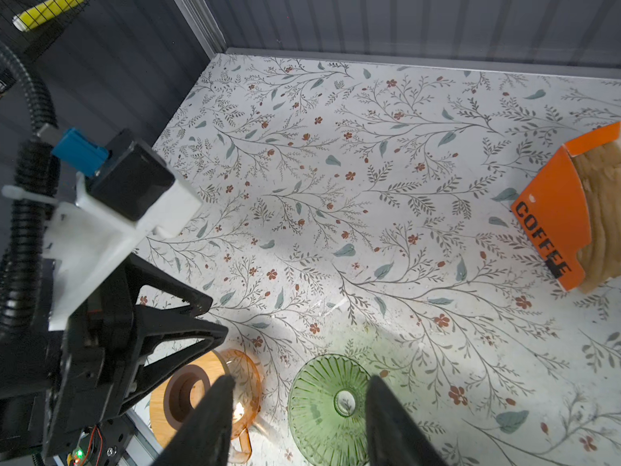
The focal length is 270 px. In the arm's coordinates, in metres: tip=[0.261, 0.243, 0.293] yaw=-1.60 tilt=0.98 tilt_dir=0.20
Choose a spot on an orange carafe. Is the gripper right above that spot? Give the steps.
Orange carafe: at (185, 397)
Where the gripper would land: (369, 384)
Offset right in the image: about -0.205 m
Offset up in the image: about -0.011 m
Image right, in the arm's axes = (cos(yaw), sin(yaw)) = (cos(-1.60), sin(-1.60)) = (-0.029, -1.000)
Image up, in the arm's axes = (-sin(yaw), cos(yaw)) = (1.000, -0.029)
Move = offset right * image right + offset up * image up = -0.205 * (-0.029, -1.000) + (-0.011) * (1.000, -0.029) = (-0.005, 0.205) m
Target = tip + move = (0.261, 0.243) + (-0.005, 0.205) = (0.256, 0.448) m
Distance to move = sqrt((-0.005)^2 + 0.205^2) = 0.205 m
Lined up (within 0.02 m)? 0.205 >= 0.02, so no
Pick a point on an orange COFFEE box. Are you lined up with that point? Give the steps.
Orange COFFEE box: at (553, 217)
Where the gripper would land: (369, 384)
Offset right in the image: about 0.216 m
Offset up in the image: about 0.146 m
Image right, in the arm's axes = (cos(yaw), sin(yaw)) = (cos(-1.60), sin(-1.60)) = (-0.029, -1.000)
Image up, in the arm's axes = (-sin(yaw), cos(yaw)) = (1.000, -0.029)
Move = offset right * image right + offset up * image up = 0.216 * (-0.029, -1.000) + 0.146 * (1.000, -0.029) = (0.140, -0.220) m
Target = tip + move = (0.261, 0.243) + (0.140, -0.220) = (0.401, 0.023) m
Distance to move = sqrt(0.140^2 + (-0.220)^2) = 0.261 m
Lined up (within 0.02 m)? 0.261 >= 0.02, so no
